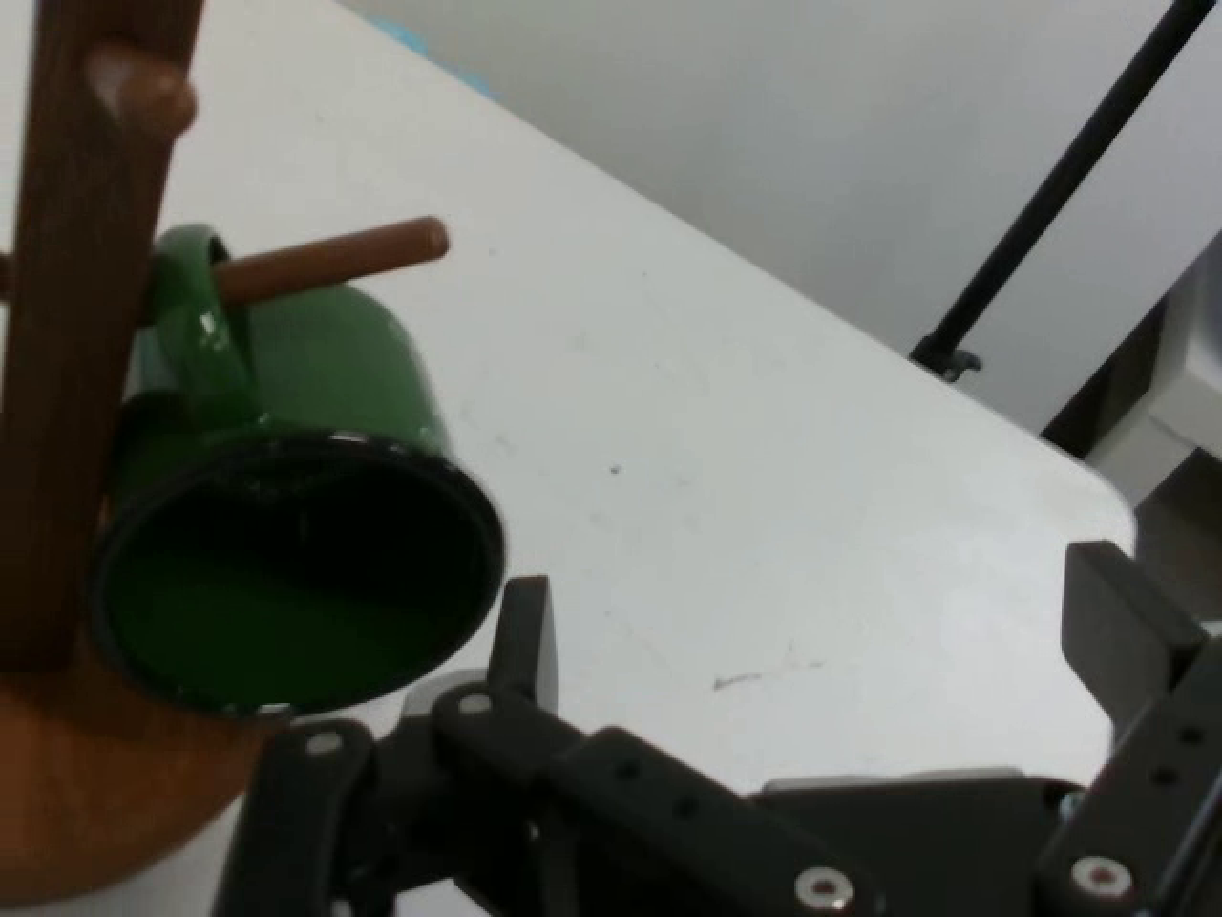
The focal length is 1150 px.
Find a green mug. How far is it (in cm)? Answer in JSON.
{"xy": [298, 554], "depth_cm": 31.1}
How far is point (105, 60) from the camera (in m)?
0.176
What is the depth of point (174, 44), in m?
0.186
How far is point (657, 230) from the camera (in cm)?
61.5
